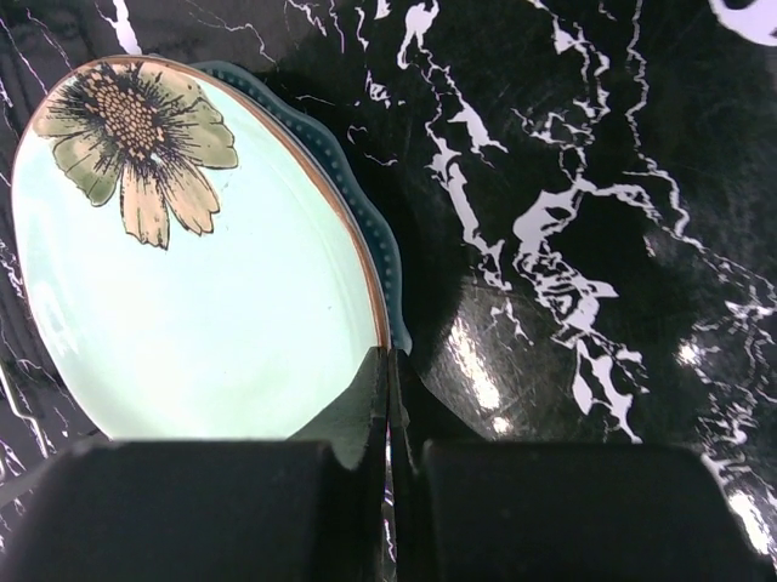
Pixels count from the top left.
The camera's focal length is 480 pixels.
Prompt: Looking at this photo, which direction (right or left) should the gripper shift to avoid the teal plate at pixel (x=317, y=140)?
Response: right

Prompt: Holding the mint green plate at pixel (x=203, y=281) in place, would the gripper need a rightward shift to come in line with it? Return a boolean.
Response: false

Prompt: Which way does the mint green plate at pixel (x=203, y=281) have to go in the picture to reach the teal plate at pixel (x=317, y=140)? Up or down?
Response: up

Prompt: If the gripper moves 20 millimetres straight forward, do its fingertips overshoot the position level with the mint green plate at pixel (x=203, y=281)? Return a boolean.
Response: false

